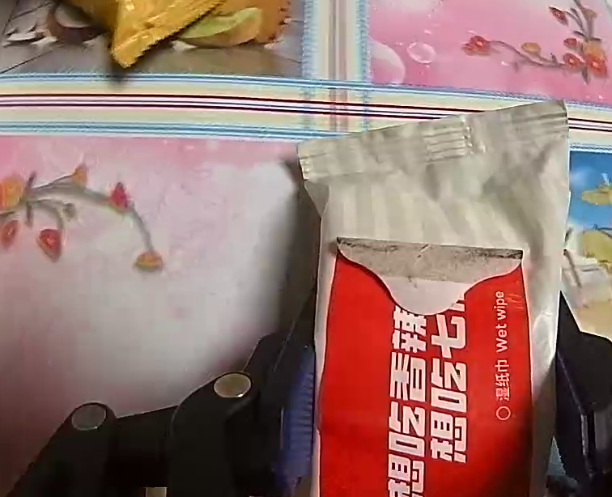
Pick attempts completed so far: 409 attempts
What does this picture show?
A black gripper is around a red and white wet wipe packet above a patterned, mostly pink covering, with part of a shiny yellow wrapper at the top.
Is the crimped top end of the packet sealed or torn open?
The crimped top end of the packet is sealed.
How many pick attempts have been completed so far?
So far, 409 attempts have been completed.
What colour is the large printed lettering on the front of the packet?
The large lettering is white.
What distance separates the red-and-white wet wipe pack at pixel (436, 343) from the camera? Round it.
10 cm.
